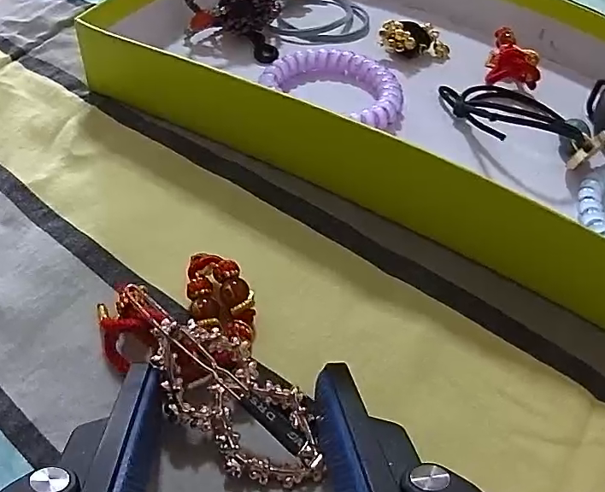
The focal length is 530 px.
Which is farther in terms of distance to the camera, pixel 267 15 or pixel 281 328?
pixel 267 15

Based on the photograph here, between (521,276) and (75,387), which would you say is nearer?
(75,387)

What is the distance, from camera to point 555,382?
5.12 inches

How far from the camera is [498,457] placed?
11.7 cm

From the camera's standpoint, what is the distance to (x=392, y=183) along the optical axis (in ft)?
0.485

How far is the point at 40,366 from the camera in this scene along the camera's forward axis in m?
0.126

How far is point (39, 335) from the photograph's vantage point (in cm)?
13.2

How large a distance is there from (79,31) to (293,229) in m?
0.115

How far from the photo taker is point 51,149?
0.179m

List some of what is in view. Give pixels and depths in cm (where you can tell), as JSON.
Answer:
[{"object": "gold rhinestone hair clip", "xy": [264, 465], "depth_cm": 11.4}, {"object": "purple spiral tie", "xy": [337, 77]}, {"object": "red knotted ornament", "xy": [215, 294], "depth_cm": 13.6}, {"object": "lime-green box", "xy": [409, 188], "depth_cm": 14.6}]

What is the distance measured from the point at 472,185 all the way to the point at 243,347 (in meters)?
0.072

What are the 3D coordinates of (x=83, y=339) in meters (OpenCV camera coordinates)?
(-0.059, 0.026, 0.132)

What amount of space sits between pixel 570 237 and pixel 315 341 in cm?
7.3

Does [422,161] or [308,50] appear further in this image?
[308,50]

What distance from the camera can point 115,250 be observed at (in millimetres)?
152

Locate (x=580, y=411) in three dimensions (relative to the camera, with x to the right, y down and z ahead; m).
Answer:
(0.077, 0.044, 0.125)

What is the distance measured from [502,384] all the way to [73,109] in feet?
0.599

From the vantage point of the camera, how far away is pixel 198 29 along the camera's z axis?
22.9 cm
